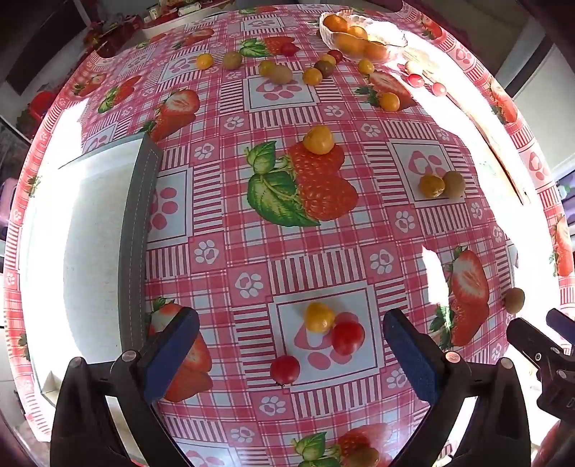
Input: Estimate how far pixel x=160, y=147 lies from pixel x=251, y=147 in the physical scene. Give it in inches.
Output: Straight line: 3.8 in.
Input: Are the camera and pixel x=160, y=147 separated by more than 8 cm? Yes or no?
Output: yes
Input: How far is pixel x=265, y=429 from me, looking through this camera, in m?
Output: It's roughly 0.125 m from the lens.
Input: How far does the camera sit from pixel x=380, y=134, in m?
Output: 0.178 m.
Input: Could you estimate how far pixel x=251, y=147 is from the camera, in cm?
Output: 17.5 cm or so.
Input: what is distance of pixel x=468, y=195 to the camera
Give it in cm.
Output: Roughly 16.5 cm.
